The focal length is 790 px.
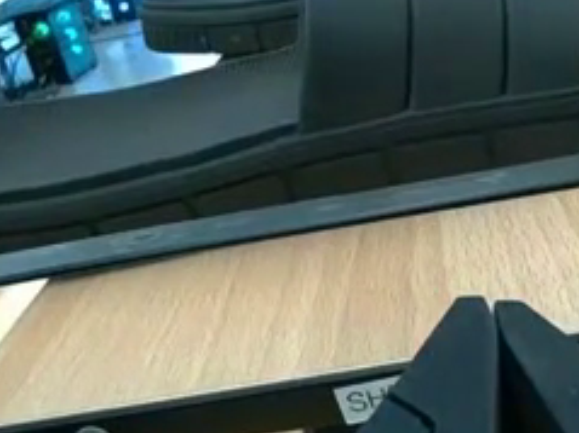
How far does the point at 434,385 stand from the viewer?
3.05 inches

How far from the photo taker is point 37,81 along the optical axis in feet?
17.13

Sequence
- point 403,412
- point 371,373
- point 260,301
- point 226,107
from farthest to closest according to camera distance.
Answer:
point 226,107 → point 260,301 → point 371,373 → point 403,412

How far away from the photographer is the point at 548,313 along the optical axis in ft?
0.51

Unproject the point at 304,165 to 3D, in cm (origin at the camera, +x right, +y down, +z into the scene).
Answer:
(0.5, -1.4, 21.1)

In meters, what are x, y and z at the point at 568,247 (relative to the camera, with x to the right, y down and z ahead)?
(0.064, 0.007, 0.173)

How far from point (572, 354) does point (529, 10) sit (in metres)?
0.14

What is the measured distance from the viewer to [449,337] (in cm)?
9.0

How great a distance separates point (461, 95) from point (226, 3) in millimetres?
228

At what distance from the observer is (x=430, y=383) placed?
0.08 meters

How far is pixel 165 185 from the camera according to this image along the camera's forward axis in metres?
0.22

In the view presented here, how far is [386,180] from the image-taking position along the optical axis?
0.21 metres

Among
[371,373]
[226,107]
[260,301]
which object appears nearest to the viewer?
[371,373]

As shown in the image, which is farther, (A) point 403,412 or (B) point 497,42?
(B) point 497,42

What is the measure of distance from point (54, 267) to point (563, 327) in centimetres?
9.8

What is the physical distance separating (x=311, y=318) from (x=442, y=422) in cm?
11.0

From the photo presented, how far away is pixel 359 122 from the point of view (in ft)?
0.67

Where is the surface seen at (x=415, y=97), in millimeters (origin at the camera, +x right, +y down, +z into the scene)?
(33, -31, 200)

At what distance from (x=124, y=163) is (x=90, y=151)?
0.059ft

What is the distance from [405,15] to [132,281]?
10.1 centimetres

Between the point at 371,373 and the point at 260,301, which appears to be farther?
the point at 260,301

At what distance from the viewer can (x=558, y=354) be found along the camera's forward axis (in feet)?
0.27

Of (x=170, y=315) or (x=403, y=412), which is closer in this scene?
(x=403, y=412)
